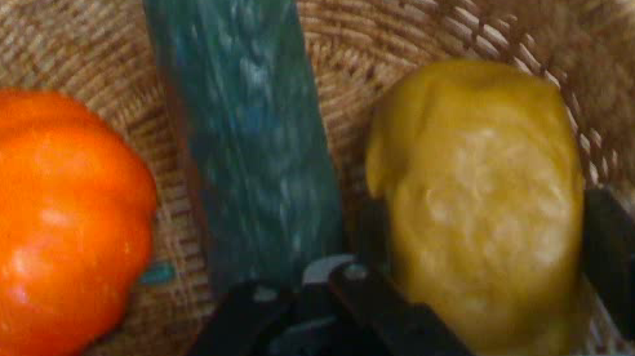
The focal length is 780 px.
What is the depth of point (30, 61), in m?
0.250
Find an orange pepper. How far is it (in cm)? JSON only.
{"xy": [41, 197], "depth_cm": 19.9}
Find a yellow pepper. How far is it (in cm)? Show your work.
Position in the image: (473, 161)
Edge pixels: (389, 209), (581, 209)
Apparent size = 581 - 389 = 192 px
Real size ≈ 4.2 cm
Depth = focal length * real size / apparent size = 780 * 4.2 / 192 = 17.1 cm
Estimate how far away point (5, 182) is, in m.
0.199
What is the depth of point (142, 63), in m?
0.263
